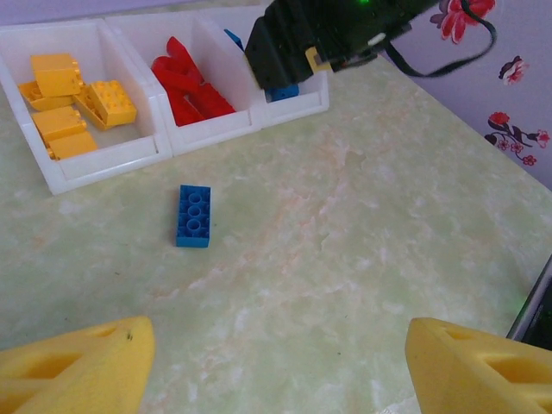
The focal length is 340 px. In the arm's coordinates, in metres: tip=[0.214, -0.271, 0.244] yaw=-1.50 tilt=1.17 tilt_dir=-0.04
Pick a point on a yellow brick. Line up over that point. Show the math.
Yellow brick: pixel (58, 77)
Spot straight below the gripper: (206, 407)
Gap right in the picture ~ -0.207 m
Gap up in the picture ~ 0.291 m
Picture right, in the arm's axes = (cos(yaw), sin(yaw)) = (cos(-1.50), sin(-1.50)) = (0.071, -0.997)
Picture up, in the arm's axes = (-sin(yaw), cos(yaw)) = (0.997, 0.071)
Move = gap right * picture right + gap up * picture up = -0.207 * (0.071, -0.997) + 0.291 * (0.997, 0.071) = (0.275, 0.227) m
Target = tip + move = (0.214, -0.271) + (0.275, 0.227) = (0.489, -0.044) m
Distance to move = sqrt(0.275**2 + 0.227**2) = 0.357 m
Lined up to begin with (within 0.02 m)? 0.357 >= 0.02, so no
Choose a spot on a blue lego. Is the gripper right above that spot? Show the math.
Blue lego: pixel (194, 204)
Spot straight below the gripper: (206, 407)
Gap right in the picture ~ -0.040 m
Gap up in the picture ~ 0.178 m
Picture right, in the arm's axes = (cos(yaw), sin(yaw)) = (cos(-1.50), sin(-1.50)) = (0.071, -0.997)
Picture up, in the arm's axes = (-sin(yaw), cos(yaw)) = (0.997, 0.071)
Move = gap right * picture right + gap up * picture up = -0.040 * (0.071, -0.997) + 0.178 * (0.997, 0.071) = (0.175, 0.053) m
Target = tip + move = (0.214, -0.271) + (0.175, 0.053) = (0.389, -0.218) m
Distance to move = sqrt(0.175**2 + 0.053**2) = 0.183 m
Lined up (within 0.02 m)? 0.183 >= 0.02, so no
